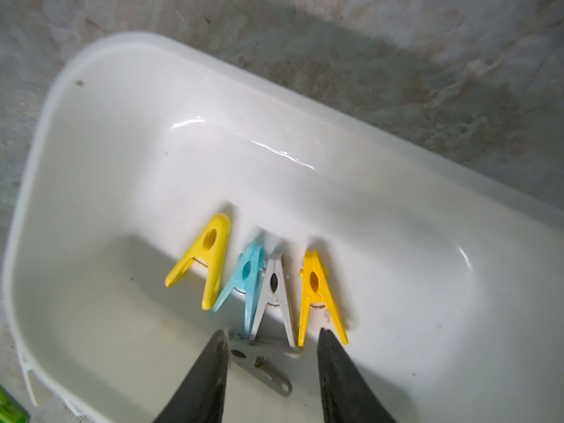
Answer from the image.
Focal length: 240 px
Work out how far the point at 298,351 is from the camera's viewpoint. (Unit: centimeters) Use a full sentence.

The point at 298,351 appears at a camera distance of 16.2 cm.

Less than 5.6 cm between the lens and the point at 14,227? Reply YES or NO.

NO.

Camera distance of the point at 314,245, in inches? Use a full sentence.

The range from the camera to the point at 314,245 is 6.1 in.

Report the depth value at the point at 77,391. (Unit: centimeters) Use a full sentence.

Seen from the camera, the point at 77,391 lies at a depth of 11.1 cm.

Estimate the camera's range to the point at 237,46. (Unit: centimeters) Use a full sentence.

The z-distance from the camera to the point at 237,46 is 15.0 cm.

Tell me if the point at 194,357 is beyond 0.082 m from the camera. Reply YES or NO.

YES.

